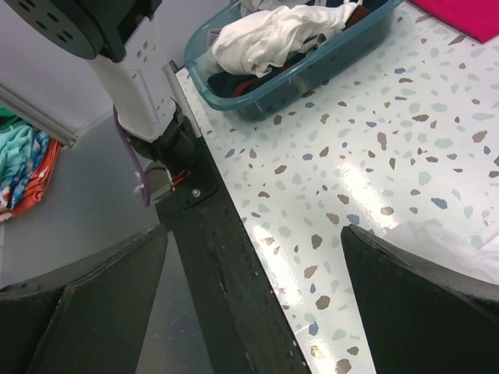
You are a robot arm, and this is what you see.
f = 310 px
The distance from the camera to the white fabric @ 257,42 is 45.6 centimetres.
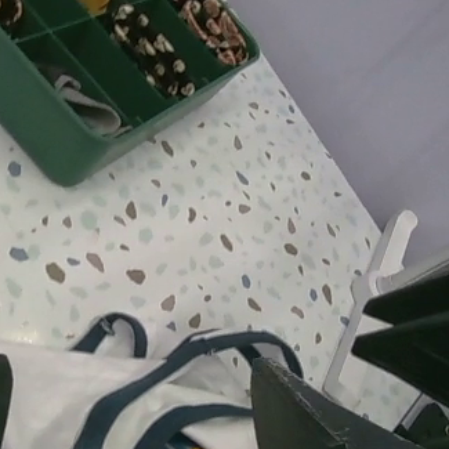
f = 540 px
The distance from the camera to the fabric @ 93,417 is 30.9 centimetres.
